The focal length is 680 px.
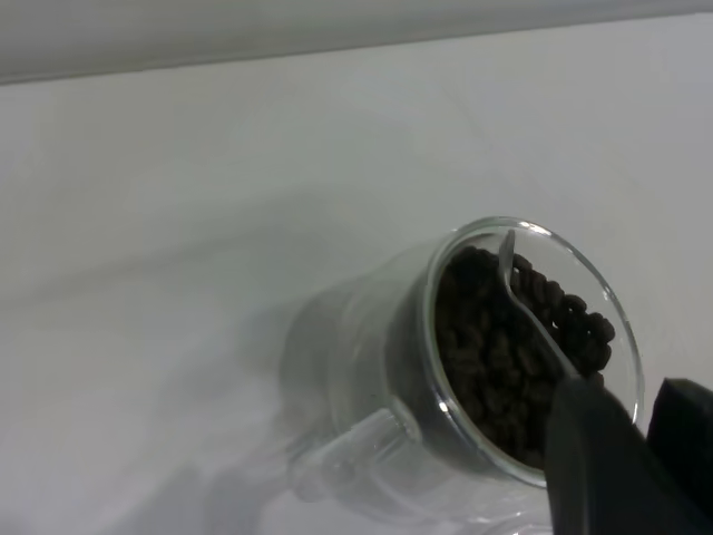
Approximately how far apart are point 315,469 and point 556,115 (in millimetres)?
259

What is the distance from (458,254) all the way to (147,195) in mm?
119

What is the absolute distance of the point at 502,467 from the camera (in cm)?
18.9

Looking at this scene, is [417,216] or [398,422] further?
[417,216]

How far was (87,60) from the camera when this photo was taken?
274mm

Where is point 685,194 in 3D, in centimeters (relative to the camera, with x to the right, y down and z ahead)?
(20.1, -5.1, 43.2)

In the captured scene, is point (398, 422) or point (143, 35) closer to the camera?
point (398, 422)

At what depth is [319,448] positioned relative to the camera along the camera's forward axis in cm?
25.1

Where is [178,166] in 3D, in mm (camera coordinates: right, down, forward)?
(-73, -43, 268)

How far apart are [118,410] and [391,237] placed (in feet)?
0.448

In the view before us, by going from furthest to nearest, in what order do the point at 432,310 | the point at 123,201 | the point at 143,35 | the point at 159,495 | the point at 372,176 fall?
the point at 372,176, the point at 143,35, the point at 123,201, the point at 159,495, the point at 432,310

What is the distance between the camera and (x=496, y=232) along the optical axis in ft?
0.769

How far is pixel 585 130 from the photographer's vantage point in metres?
0.408

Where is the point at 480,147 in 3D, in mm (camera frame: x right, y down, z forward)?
(61, -67, 357)

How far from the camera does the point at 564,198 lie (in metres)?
0.374

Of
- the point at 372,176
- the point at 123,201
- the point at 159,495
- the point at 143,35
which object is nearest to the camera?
the point at 159,495

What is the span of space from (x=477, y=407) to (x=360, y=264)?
106mm

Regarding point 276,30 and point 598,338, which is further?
point 276,30

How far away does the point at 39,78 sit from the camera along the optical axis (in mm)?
261

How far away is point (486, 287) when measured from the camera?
0.735 feet

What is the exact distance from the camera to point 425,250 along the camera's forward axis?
0.308 metres

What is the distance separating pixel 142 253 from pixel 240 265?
3.6cm
